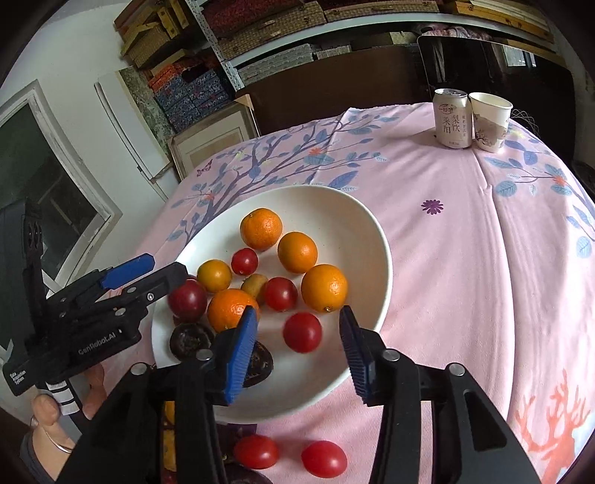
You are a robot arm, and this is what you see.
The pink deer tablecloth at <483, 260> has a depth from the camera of 159 mm.
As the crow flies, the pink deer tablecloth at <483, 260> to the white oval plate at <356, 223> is 129 mm.
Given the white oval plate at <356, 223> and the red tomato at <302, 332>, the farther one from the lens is the white oval plate.
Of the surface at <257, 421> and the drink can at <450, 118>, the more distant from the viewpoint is the drink can at <450, 118>.
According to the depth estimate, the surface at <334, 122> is 445 mm from the camera.
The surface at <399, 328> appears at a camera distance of 160 mm.
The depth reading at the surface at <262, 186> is 382 mm.
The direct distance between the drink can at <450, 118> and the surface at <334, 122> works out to 268 mm.
